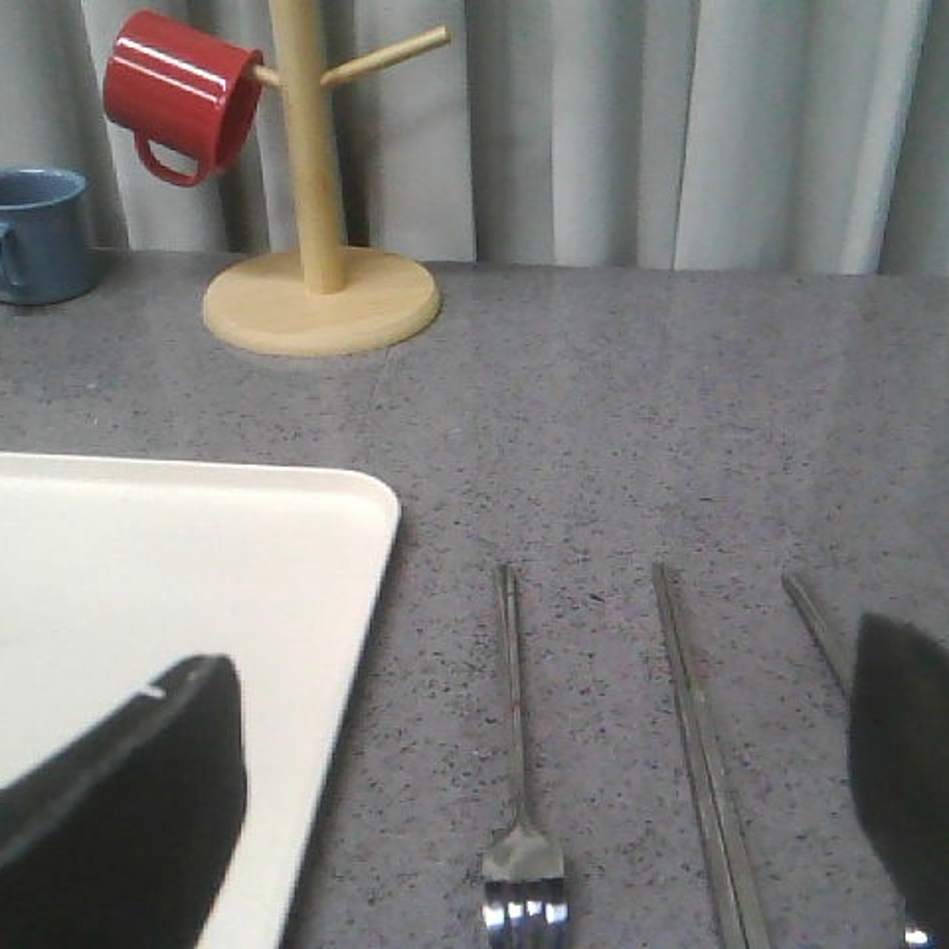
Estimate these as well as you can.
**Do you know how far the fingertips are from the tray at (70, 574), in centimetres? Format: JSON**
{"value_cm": 34.6}

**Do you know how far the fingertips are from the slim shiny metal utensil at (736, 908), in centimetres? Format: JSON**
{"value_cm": 20.9}

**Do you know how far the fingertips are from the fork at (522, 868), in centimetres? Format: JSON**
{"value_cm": 20.1}

